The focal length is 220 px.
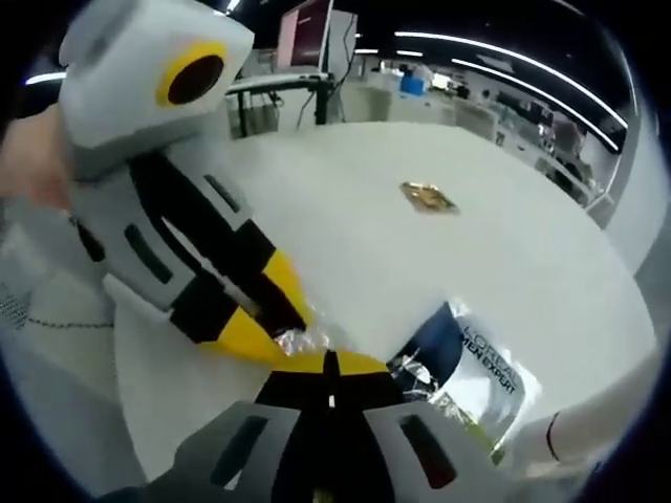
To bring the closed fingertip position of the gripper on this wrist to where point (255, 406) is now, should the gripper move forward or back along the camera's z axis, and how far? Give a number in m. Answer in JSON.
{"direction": "back", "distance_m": 0.071}

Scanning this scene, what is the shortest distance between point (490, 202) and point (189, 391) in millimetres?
409

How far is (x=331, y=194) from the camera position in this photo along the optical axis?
0.248 meters

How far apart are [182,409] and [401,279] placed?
18.0cm

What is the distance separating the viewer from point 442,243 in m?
0.198

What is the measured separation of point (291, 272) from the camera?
0.403 ft

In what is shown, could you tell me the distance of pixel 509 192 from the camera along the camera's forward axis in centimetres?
31.9

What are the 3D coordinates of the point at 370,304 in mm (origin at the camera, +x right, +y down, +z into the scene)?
(27, 36, 149)

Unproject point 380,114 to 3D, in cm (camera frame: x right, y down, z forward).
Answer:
(66.2, -190.5, 259.1)

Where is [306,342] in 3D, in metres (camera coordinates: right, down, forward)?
(-0.015, 0.055, 0.128)

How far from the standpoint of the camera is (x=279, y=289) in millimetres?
113

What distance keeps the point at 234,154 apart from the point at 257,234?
313mm

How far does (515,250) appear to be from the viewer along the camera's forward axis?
0.652 feet

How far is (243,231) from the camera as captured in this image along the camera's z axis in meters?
0.105

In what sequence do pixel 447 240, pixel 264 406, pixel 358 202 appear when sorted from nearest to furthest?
pixel 264 406, pixel 447 240, pixel 358 202

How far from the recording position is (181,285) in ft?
0.234

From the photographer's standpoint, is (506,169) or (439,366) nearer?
(439,366)

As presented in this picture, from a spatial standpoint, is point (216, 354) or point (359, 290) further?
point (359, 290)

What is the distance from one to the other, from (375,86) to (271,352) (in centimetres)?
336.2

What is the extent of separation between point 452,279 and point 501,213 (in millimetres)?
192

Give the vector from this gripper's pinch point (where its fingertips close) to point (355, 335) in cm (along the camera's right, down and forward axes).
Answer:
(0.4, -0.3, 0.5)

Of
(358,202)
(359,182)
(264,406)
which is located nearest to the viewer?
(264,406)

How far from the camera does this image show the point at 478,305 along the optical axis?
149 mm

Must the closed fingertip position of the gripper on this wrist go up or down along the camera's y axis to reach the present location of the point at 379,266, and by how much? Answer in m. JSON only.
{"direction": "up", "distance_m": 0.044}

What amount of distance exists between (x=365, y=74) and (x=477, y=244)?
3.731 m

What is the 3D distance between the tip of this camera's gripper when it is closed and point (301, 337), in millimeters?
30

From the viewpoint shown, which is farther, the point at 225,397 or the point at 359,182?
the point at 359,182
